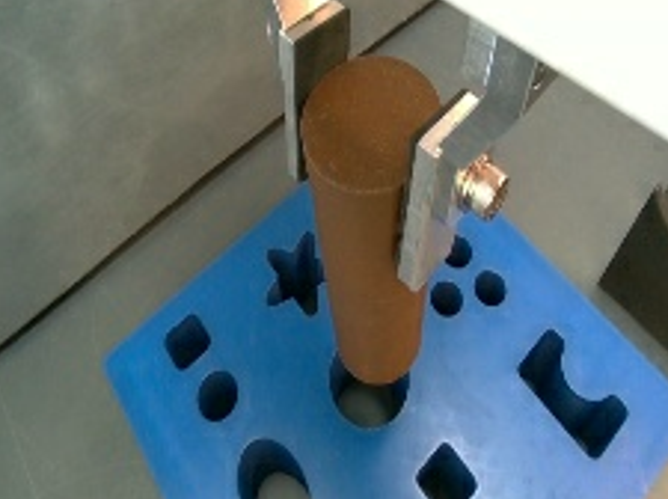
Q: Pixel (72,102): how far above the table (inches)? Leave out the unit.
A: 2.7
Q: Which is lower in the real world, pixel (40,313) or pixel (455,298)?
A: pixel (40,313)
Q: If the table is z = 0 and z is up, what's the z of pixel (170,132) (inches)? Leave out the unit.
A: 1.3
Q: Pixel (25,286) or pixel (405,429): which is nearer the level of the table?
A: pixel (25,286)
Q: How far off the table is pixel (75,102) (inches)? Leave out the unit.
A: 2.6
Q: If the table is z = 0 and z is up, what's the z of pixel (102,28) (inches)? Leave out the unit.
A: 3.4
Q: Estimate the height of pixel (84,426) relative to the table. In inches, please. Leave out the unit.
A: 0.0
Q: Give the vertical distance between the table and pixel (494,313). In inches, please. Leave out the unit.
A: 2.0
